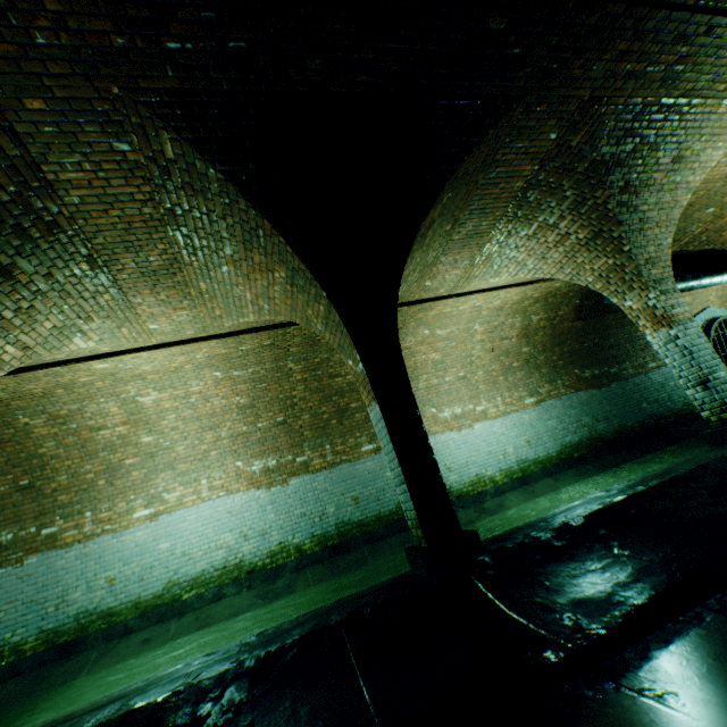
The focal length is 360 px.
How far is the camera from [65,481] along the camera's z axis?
733 cm

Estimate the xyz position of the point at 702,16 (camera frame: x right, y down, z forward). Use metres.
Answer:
(3.53, -3.61, 3.79)

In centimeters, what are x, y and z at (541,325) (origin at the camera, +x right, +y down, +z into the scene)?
(520, -111, 1062)

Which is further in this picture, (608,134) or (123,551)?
(123,551)

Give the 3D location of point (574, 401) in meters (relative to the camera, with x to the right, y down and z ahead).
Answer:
(6.25, 1.13, 10.77)

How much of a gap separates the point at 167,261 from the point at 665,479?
21.9 feet

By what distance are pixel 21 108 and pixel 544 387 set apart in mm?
11565

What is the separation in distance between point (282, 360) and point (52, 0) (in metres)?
6.21

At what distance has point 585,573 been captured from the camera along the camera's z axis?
3.09 meters

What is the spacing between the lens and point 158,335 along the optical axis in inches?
241

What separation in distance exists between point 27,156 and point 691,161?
8584 millimetres

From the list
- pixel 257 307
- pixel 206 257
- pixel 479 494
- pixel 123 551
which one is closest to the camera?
pixel 206 257

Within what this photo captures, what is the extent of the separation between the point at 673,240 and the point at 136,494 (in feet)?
44.0

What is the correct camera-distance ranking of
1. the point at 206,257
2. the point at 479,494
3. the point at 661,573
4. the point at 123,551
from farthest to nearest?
the point at 479,494, the point at 123,551, the point at 206,257, the point at 661,573

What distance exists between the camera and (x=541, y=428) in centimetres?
1020

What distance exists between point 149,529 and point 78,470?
6.12 feet

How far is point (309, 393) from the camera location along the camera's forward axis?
344 inches

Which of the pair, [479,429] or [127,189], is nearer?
[127,189]

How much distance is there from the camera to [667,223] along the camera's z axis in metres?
6.02

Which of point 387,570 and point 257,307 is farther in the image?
point 387,570

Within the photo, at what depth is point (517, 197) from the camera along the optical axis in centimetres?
570

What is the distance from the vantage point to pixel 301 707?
7.92ft

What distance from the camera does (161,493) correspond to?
7.71 meters
